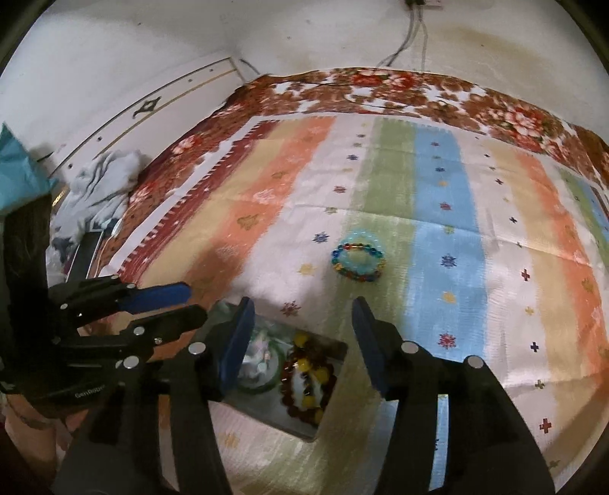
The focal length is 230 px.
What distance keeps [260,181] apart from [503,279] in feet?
1.555

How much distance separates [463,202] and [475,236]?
79mm

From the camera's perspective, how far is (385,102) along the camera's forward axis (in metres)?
0.659

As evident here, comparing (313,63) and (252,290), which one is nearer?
(252,290)

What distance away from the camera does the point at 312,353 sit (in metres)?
0.230

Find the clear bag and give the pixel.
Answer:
(290,373)

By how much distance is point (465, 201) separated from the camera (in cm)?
34.2

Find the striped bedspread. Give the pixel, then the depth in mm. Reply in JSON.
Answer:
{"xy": [495, 266], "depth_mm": 257}

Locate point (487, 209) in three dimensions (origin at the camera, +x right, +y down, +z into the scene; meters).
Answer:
(0.327, -0.067, 0.322)

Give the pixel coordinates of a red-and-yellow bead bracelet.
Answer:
[308,380]

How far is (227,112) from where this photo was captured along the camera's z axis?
81.6cm

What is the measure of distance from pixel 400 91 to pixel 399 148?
443 millimetres

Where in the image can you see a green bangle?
[262, 365]

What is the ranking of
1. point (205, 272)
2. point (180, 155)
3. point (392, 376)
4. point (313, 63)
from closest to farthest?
point (392, 376) < point (205, 272) < point (180, 155) < point (313, 63)

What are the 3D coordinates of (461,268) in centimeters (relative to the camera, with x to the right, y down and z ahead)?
(21.8, 3.1, 27.0)

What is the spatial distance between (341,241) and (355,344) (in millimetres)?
150

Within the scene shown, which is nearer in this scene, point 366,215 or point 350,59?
point 366,215

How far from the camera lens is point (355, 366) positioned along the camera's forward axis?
224 mm

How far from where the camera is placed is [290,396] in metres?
0.210

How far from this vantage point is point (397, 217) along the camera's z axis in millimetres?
349

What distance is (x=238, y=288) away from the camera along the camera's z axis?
1.008 ft
